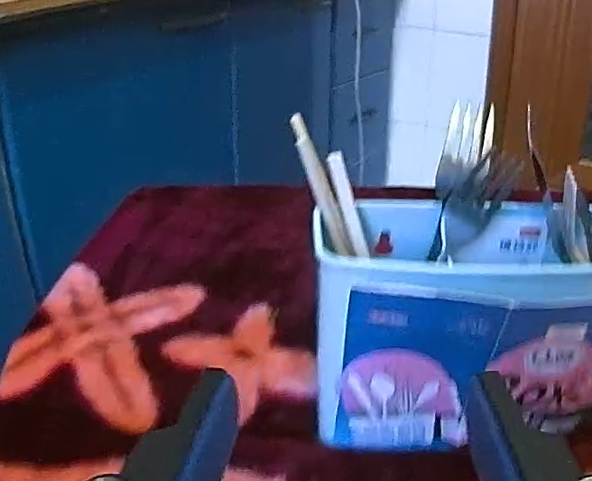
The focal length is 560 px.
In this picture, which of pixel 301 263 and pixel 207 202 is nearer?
pixel 301 263

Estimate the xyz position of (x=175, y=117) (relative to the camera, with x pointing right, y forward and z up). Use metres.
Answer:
(-0.198, 0.878, 0.197)

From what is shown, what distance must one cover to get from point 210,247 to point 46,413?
0.201 m

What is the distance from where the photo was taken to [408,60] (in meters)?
1.581

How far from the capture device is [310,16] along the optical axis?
1145 millimetres

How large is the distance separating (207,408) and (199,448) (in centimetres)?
1.0

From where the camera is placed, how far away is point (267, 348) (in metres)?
0.345

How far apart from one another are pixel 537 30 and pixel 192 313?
1.356 metres

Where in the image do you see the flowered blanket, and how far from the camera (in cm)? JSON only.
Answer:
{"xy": [152, 335], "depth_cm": 35.7}

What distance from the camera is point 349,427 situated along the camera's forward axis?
26.8 cm

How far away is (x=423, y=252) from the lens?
11.35 inches

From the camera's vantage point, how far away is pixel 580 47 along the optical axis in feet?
4.261

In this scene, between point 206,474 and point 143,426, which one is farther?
point 143,426

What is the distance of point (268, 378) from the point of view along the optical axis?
0.323 m

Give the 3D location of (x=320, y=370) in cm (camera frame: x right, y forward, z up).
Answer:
(1.1, 26.2, -6.2)

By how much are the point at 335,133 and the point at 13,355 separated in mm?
1135

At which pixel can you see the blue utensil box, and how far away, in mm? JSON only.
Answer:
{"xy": [485, 335], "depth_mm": 220}

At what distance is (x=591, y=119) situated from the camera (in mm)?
1370

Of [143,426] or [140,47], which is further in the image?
[140,47]
